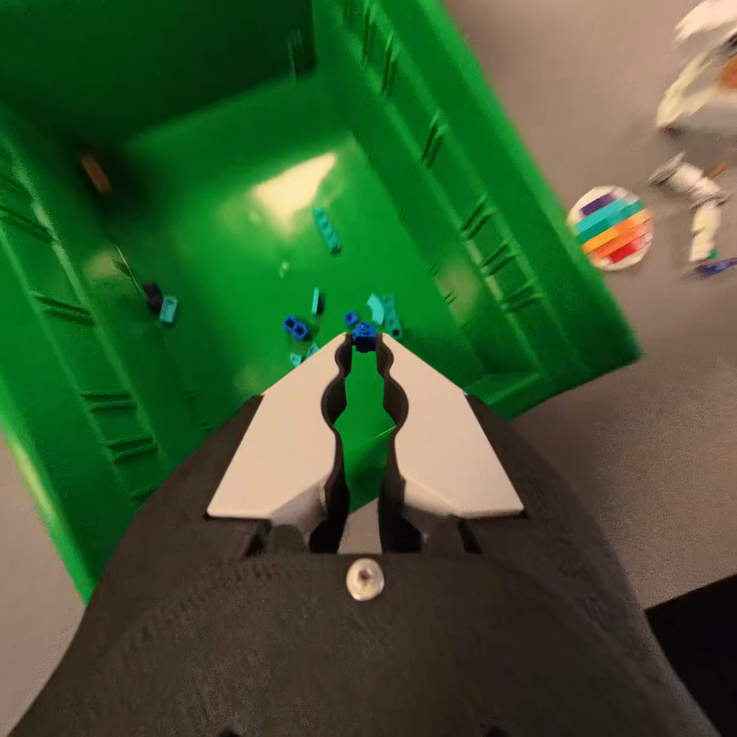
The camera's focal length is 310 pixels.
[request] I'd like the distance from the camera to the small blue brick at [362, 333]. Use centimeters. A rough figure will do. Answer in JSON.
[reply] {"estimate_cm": 14}
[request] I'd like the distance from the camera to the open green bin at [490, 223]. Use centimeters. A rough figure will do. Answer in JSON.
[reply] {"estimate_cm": 15}
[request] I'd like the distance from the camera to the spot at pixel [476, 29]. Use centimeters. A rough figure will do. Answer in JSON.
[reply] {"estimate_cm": 25}
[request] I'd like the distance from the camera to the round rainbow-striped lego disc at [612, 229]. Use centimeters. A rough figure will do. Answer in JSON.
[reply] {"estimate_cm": 22}
